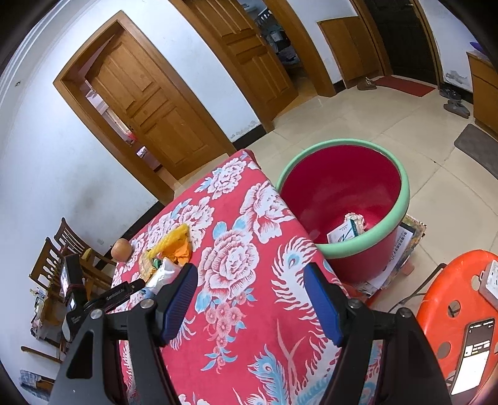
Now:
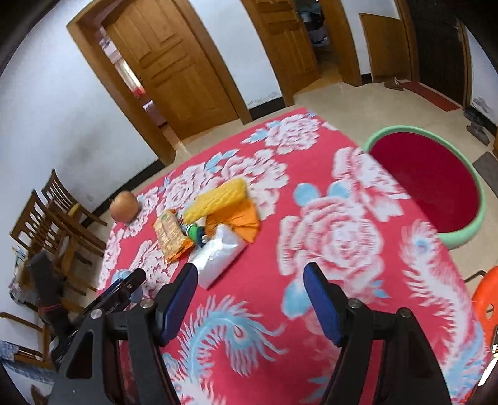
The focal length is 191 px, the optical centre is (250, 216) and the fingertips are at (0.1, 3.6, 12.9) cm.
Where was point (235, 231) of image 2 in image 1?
[177, 260]
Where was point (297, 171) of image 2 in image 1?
[219, 212]
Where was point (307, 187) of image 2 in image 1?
[221, 224]
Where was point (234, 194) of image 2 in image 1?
[172, 237]
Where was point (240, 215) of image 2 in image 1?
[179, 249]
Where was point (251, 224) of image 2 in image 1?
[184, 255]
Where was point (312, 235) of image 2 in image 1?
[216, 259]
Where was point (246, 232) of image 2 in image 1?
[183, 260]
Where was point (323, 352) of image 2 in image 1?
[213, 335]
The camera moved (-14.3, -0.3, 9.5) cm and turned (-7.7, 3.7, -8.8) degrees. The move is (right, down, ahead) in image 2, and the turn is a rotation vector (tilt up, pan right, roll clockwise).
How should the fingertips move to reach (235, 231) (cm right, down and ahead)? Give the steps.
Same point in image 1: (177, 260)
Lens distortion: too large to triangulate
Estimated depth: about 22.7 cm
Right of the camera = (x - centre x) * depth / focal length = (235 - 250) * 22.7 / 191 = -1.8 cm
Down from the camera = (y - centre y) * depth / focal length = (231 - 216) * 22.7 / 191 = 1.8 cm
Offset = (right, down, depth) - fingertips = (-1.8, 1.8, 22.7) - (0.1, 3.6, 12.9) = (-1.9, -1.8, 9.8) cm
Between the fingers? no
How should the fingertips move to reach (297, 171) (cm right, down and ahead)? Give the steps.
Same point in image 1: (219, 212)
Lens distortion: small
Corrected for the turn = (219, 212) rotated by (7.7, -3.7, 8.8) degrees = (209, 180)
Shift in x = 209 - 297 = -88 px
Pixels from centre = 209 - 250 = -41 px
Depth = (focal length * move right - pixels from centre * move ahead) / shift = (191 * (-14.3) - (-41) * 9.5) / (-88) = (-2731.3 - (-389.5)) / (-88) = -2341.8 / (-88) = 26.6 cm
Right of the camera: about 6.9 cm
Down from the camera: about -6.5 cm
Offset = (right, down, depth) - fingertips = (6.9, -6.5, 26.6) - (0.1, 3.6, 12.9) = (6.8, -10.1, 13.7) cm
Between the fingers? no
